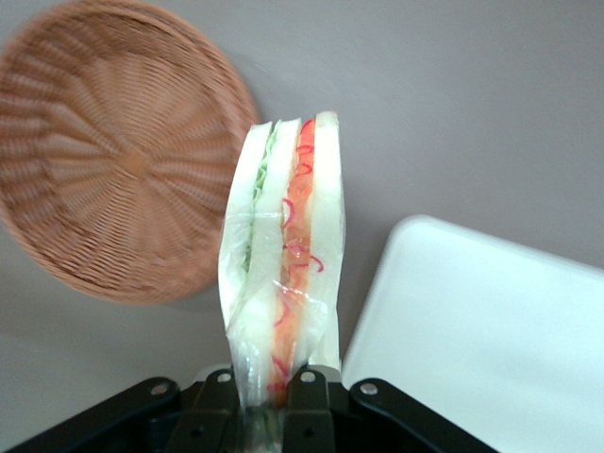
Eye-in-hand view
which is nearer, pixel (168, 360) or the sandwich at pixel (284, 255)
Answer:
The sandwich at pixel (284, 255).
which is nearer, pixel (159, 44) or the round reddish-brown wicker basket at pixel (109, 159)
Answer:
Pixel (159, 44).
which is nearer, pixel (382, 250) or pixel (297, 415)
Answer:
Pixel (297, 415).
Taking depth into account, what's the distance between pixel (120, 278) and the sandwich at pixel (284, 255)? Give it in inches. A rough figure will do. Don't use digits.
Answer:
Thirteen inches.
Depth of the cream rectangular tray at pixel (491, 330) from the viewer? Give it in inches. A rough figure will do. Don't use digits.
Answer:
Seventeen inches.
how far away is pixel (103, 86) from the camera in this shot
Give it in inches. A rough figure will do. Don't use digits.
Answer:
Fifteen inches.
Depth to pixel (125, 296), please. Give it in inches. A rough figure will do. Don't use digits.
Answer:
Fifteen inches.
